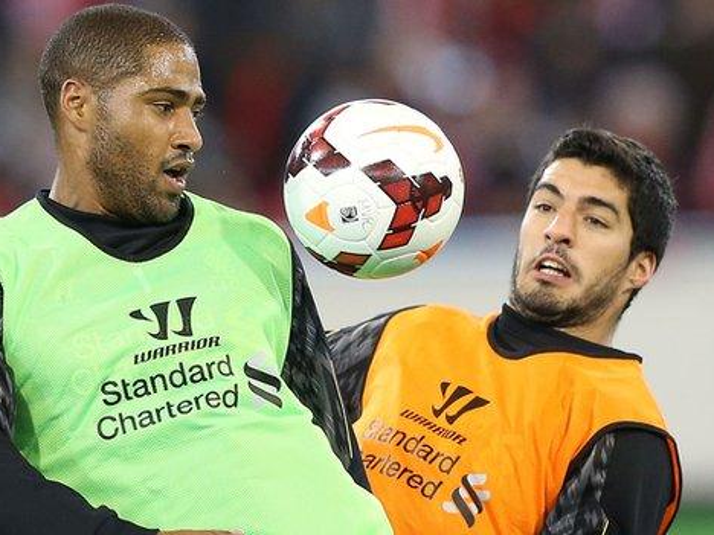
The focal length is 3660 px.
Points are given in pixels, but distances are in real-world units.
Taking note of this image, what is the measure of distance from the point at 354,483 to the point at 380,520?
0.15 m

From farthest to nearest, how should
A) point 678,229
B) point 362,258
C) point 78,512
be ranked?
point 678,229 → point 362,258 → point 78,512

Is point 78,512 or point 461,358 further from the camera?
point 461,358

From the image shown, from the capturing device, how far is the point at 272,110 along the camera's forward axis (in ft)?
78.7

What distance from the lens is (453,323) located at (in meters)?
11.0

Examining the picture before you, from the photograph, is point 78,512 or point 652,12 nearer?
point 78,512

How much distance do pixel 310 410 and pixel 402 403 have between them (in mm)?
1454

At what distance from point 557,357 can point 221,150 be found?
13226mm

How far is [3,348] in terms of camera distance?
27.7 feet

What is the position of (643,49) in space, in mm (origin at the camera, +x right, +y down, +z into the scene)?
(1882, -1435, 24095)

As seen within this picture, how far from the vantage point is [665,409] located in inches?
824

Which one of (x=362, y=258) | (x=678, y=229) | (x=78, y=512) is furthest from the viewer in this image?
(x=678, y=229)

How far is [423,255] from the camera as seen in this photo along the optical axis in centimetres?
985

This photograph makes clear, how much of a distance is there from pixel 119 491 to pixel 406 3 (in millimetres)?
16678

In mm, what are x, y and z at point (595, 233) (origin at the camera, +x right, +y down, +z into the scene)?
(693, -97, 10623)

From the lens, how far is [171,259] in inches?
355

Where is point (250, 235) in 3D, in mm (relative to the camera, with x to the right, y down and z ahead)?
(-273, -82, 9420)

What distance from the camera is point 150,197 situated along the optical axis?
29.5 feet

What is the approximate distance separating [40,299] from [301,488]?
2.50ft

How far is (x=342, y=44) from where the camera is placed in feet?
80.0

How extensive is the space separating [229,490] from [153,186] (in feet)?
2.96

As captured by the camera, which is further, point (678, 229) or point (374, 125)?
point (678, 229)

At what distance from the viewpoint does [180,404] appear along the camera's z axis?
860 centimetres
